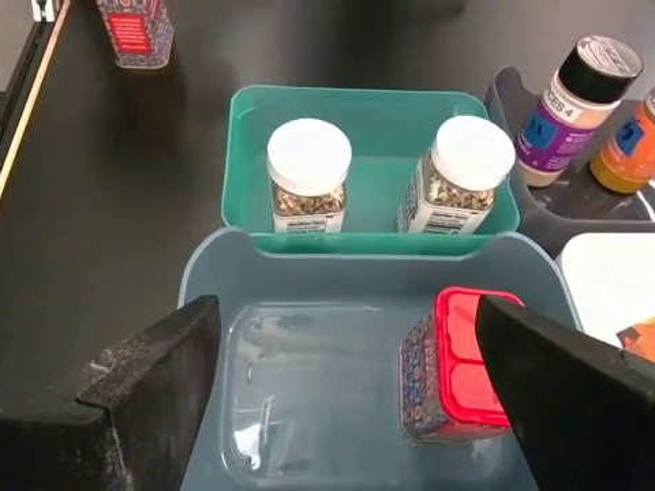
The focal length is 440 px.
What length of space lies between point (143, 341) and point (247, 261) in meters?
0.185

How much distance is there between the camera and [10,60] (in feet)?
4.962

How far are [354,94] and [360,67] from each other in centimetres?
13.0

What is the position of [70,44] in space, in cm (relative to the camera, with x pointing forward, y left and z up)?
(41.5, 24.7, 19.3)

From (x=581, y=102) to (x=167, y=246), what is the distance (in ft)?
0.996

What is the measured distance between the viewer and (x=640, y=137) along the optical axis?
334mm

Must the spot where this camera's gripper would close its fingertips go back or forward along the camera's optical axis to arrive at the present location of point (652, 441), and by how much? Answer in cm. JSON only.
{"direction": "back", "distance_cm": 5.0}

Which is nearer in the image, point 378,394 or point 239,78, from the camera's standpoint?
point 378,394

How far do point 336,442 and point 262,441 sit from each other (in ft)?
0.144

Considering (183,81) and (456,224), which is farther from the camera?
(183,81)

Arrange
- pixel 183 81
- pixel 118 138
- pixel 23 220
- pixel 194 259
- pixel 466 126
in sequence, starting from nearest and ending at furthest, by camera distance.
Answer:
pixel 194 259
pixel 466 126
pixel 23 220
pixel 118 138
pixel 183 81

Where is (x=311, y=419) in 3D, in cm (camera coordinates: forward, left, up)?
(27.1, 1.0, -10.6)

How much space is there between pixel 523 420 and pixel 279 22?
0.466 meters

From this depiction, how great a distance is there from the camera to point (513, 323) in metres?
0.091

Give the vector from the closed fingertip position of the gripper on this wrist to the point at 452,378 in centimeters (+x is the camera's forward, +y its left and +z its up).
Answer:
(9.8, -5.0, -4.4)

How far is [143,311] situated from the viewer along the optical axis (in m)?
0.296

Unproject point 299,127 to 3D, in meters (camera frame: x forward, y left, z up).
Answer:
(0.242, 0.015, 0.065)

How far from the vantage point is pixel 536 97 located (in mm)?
346

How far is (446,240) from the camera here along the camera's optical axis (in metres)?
0.269

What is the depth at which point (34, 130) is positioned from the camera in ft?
1.187

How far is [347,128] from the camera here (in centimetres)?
35.0

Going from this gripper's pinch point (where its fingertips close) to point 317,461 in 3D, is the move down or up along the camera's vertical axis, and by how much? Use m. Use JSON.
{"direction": "down", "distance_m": 0.108}

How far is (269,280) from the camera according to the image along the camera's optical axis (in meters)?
0.283

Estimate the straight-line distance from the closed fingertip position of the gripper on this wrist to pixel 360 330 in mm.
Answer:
196

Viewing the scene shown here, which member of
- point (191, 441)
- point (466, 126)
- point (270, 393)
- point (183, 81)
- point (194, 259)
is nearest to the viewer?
point (191, 441)

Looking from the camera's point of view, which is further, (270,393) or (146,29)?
(146,29)

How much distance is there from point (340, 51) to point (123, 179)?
24.6 centimetres
